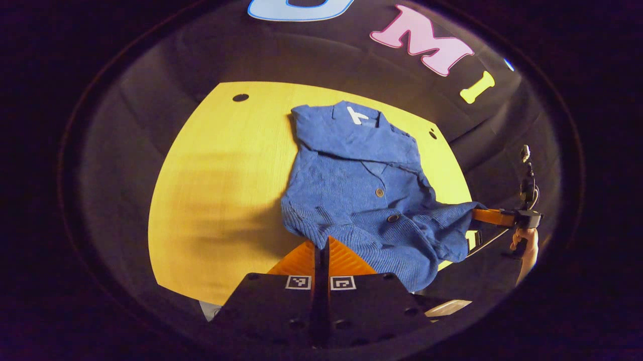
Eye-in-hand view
Q: the depth at point column 208, row 140? Round it.
A: 32 centimeters
Q: Measure the worktop at column 221, row 190 to point column 243, row 232, straight line. Round it.
A: 10 centimeters
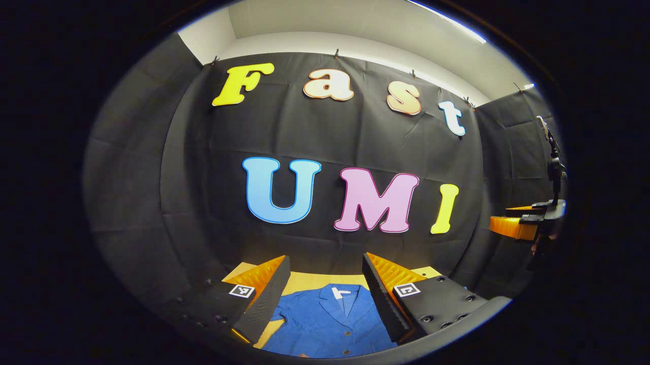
Q: the depth at point column 442, row 205? Round it.
A: 70 centimeters
Q: Measure the wooden table at column 310, row 280 to point column 346, row 158, straight line. Round it.
A: 67 centimeters
